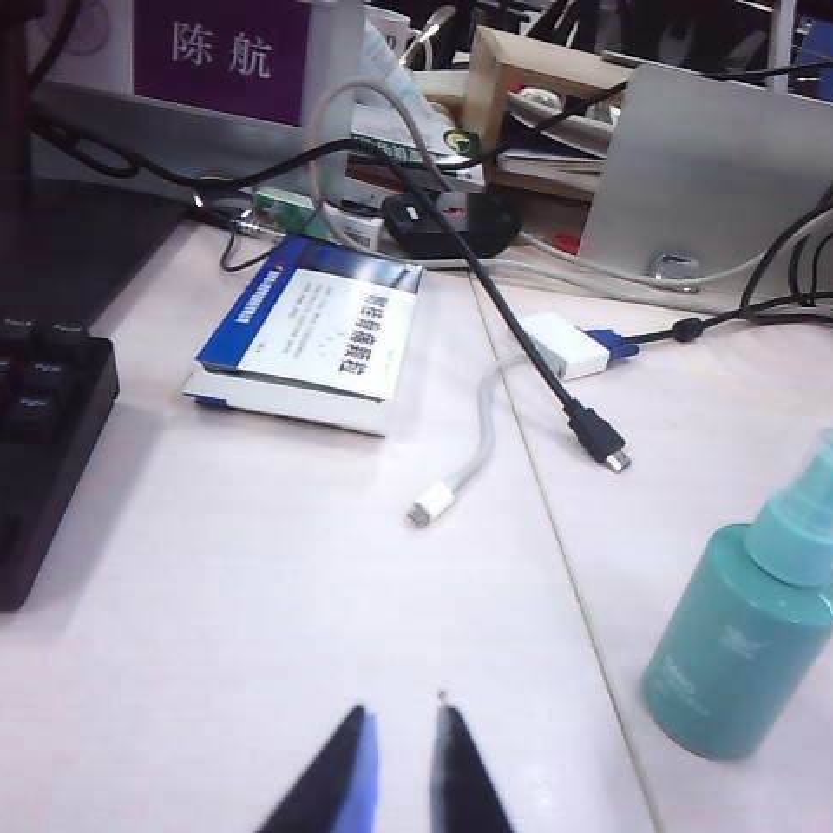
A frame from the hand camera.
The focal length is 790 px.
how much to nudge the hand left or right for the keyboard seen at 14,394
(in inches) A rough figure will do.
7 inches left

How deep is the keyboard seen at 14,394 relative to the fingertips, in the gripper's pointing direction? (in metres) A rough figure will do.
approximately 0.21 metres

